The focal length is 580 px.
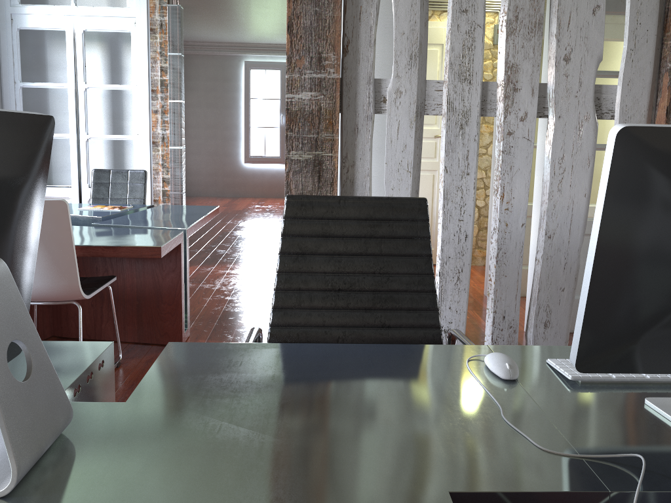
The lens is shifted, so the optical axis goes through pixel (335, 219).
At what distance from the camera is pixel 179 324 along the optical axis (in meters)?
3.28

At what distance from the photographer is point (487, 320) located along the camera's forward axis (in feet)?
6.89

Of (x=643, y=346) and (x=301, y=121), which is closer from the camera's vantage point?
(x=643, y=346)

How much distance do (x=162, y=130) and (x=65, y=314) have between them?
215cm

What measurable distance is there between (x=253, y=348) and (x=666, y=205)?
0.83 meters

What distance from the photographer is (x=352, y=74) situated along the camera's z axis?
1.95 metres

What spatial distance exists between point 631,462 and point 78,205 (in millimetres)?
4179

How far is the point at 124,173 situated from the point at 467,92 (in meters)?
3.34

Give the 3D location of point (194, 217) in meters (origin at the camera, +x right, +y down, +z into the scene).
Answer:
(-0.92, -0.01, 3.80)

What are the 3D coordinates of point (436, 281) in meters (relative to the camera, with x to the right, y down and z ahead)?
(0.36, 0.22, 2.07)

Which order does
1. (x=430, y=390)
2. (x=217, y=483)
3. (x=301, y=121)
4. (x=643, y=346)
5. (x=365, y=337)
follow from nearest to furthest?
(x=217, y=483), (x=643, y=346), (x=430, y=390), (x=365, y=337), (x=301, y=121)

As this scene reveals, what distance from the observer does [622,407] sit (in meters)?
1.01

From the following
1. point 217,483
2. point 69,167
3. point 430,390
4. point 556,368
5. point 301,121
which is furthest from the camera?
point 69,167

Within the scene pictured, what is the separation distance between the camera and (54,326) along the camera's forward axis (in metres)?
3.40

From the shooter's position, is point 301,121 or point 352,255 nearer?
point 352,255

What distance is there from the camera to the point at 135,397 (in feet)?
3.30

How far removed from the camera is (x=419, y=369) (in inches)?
45.7

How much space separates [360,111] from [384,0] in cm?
51

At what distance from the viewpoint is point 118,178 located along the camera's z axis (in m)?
4.56

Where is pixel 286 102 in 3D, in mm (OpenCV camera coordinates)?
(-161, -385, 1915)

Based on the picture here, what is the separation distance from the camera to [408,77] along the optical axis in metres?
1.96

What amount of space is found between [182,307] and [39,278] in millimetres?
920

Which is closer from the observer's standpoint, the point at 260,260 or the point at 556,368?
the point at 556,368
